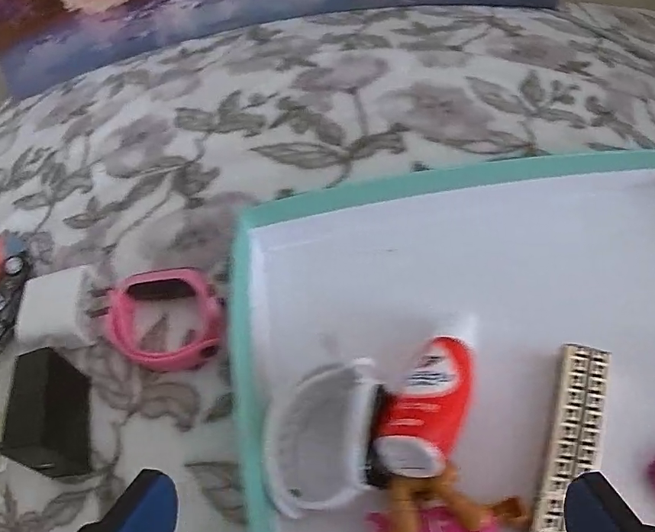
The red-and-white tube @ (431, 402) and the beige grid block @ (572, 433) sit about 60 mm from each other.
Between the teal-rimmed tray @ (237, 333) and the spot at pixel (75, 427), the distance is 93 mm.
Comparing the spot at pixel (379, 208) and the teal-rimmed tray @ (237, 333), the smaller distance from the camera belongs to the teal-rimmed tray @ (237, 333).
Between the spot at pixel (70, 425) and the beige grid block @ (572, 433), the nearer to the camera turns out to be the beige grid block @ (572, 433).
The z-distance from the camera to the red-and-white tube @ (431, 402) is 143 mm.
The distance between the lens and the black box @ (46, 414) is 167 mm.
